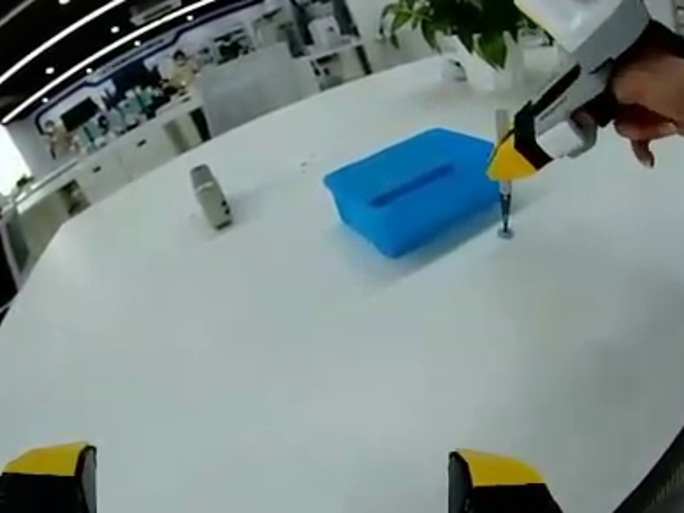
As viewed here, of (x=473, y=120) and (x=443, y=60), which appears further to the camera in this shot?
(x=443, y=60)

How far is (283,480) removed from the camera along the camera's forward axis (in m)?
0.195

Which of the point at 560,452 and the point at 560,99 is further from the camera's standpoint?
the point at 560,99

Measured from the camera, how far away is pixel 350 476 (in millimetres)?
189

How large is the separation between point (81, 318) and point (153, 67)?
17.023 feet

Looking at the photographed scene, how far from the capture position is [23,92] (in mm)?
3497

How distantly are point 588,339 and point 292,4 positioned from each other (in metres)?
5.791

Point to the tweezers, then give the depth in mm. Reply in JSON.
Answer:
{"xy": [505, 211], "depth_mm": 308}

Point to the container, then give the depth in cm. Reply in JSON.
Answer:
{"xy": [410, 188], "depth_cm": 42.6}

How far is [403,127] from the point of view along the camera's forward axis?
61.5 centimetres

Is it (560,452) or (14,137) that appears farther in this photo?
(14,137)

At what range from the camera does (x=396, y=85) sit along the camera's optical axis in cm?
90.0

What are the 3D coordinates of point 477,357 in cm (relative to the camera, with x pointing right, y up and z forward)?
(9.3, -6.6, 23.3)

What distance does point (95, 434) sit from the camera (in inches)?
9.77

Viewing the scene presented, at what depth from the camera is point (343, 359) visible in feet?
0.865

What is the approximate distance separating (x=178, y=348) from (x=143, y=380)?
0.152 feet

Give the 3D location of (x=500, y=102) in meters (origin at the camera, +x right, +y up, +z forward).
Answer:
(0.304, 0.282, 0.607)

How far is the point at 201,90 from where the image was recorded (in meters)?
1.439

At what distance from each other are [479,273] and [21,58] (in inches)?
205.08
